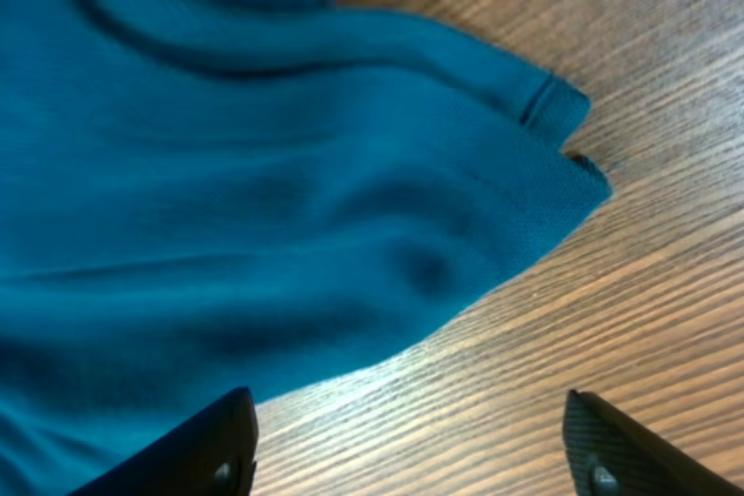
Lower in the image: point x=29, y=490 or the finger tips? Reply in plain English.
In the image, point x=29, y=490 appears lower than the finger tips.
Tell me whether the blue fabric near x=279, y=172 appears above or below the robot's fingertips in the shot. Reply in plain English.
The blue fabric near x=279, y=172 appears above the robot's fingertips in the shot.
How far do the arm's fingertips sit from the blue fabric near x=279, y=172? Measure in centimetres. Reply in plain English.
Measured at the fingertips, my distance to the blue fabric near x=279, y=172 is 7.2 cm.
